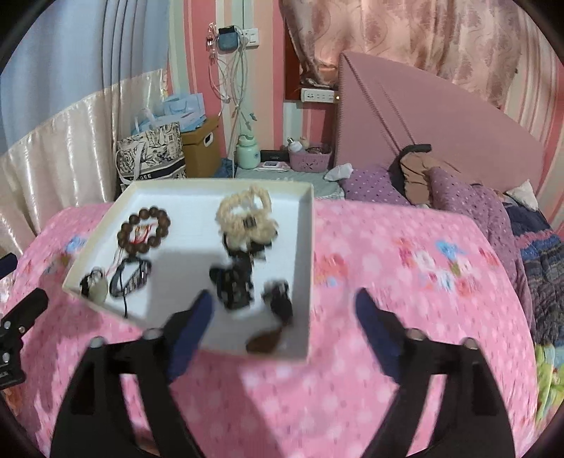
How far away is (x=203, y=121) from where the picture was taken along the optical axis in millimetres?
804

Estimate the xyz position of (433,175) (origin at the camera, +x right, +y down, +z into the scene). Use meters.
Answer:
(0.625, -0.232, 0.717)

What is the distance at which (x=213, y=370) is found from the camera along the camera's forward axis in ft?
0.561

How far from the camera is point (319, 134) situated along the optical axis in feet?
3.215

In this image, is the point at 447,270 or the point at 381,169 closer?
the point at 447,270

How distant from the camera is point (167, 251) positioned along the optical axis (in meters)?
0.268

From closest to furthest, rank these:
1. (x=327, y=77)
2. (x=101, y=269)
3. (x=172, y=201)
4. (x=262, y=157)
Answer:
(x=101, y=269) → (x=172, y=201) → (x=327, y=77) → (x=262, y=157)

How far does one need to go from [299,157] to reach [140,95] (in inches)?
31.84

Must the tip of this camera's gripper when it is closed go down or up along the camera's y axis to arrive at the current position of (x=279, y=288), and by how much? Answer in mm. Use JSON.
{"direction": "down", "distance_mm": 21}

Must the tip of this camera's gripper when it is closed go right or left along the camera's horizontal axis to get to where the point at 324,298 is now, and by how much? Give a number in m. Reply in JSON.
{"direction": "right", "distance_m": 0.045}

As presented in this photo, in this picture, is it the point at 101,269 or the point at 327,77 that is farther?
the point at 327,77

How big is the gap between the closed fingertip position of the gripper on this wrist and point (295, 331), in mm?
95

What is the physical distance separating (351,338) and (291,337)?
61 mm

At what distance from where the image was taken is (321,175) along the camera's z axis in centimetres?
96.1

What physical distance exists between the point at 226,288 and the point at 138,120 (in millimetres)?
878

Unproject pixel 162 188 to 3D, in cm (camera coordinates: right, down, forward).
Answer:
(-21.4, -7.7, 34.0)

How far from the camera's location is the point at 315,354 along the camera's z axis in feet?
0.602

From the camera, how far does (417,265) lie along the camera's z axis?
24.2 cm

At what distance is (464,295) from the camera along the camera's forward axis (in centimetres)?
20.8

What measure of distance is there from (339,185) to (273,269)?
2.380 ft

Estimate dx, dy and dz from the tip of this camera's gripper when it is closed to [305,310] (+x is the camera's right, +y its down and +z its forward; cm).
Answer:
(2.1, 4.0, 6.9)

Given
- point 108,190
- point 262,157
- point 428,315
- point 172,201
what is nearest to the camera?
point 428,315

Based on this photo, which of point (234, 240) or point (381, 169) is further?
point (381, 169)

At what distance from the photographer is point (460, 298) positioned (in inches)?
8.07

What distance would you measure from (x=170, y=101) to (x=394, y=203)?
105.8 cm

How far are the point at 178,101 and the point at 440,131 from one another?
4.082 ft

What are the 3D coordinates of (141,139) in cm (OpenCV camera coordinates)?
(-46.3, -30.3, 56.0)
